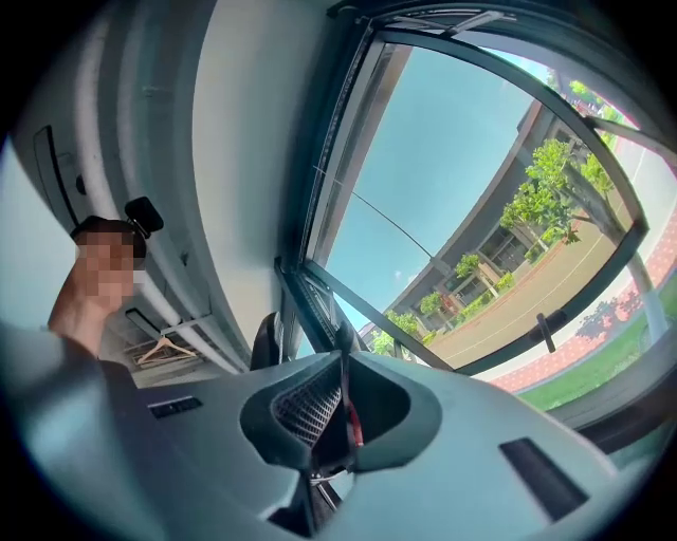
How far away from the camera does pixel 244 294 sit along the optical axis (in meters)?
0.71

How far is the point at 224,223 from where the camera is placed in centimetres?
41.4

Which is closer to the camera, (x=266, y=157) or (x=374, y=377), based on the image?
(x=374, y=377)

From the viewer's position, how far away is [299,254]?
0.54 m

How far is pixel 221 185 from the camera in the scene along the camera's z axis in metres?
0.33

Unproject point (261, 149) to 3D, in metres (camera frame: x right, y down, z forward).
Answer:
(-0.208, -0.326, 0.326)

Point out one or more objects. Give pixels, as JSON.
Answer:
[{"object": "cord", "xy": [397, 224]}]

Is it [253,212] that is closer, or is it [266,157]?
[266,157]

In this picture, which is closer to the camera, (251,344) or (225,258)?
(225,258)

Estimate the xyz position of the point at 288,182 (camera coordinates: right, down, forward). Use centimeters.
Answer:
(-16.7, -28.9, 44.3)

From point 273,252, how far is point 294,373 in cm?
63.1

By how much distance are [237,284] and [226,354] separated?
159.7 cm

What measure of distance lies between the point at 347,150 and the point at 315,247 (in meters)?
0.33

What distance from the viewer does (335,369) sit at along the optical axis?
0.09 meters

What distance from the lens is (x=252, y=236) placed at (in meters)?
0.51

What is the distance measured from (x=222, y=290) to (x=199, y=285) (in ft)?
1.10

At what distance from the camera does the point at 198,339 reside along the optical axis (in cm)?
106.0

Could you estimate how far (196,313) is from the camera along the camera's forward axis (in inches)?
33.60
